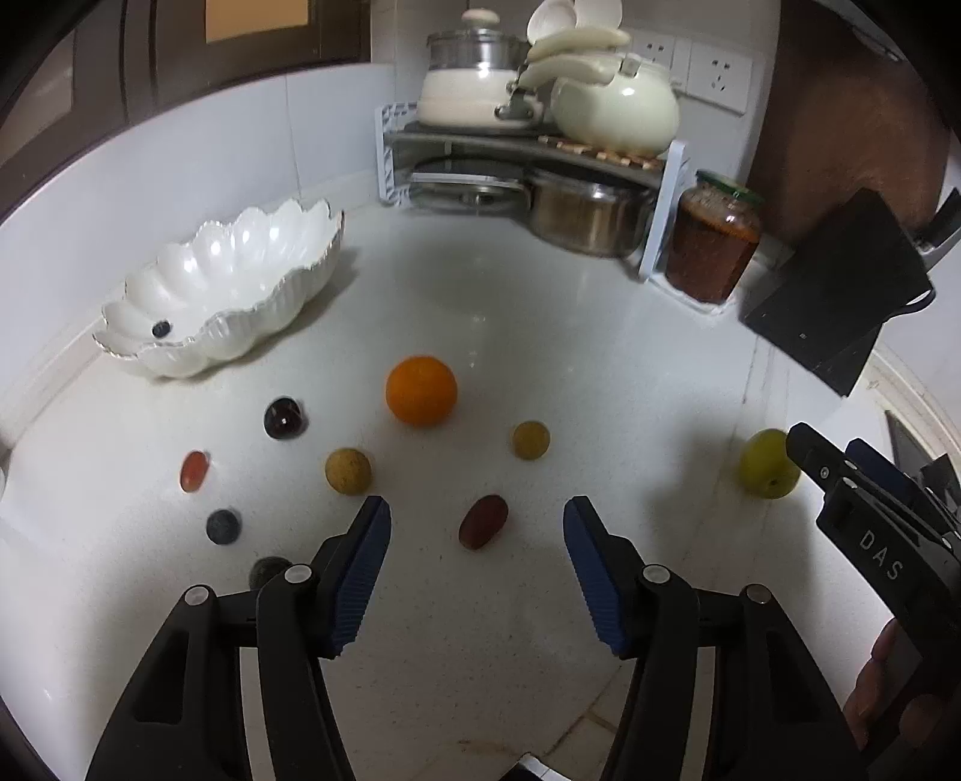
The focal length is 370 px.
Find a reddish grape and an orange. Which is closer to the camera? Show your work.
Reddish grape: pixel (482, 521), depth ~ 17.8 cm
Orange: pixel (422, 391), depth ~ 21.4 cm
Compare the depths: 17.8 < 21.4
Closer: reddish grape
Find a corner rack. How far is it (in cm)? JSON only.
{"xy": [529, 151], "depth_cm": 33.1}
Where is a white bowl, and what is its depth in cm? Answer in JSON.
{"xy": [289, 283], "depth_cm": 23.2}
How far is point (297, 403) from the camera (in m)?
0.24
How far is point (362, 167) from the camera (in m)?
0.48
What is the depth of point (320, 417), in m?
0.24
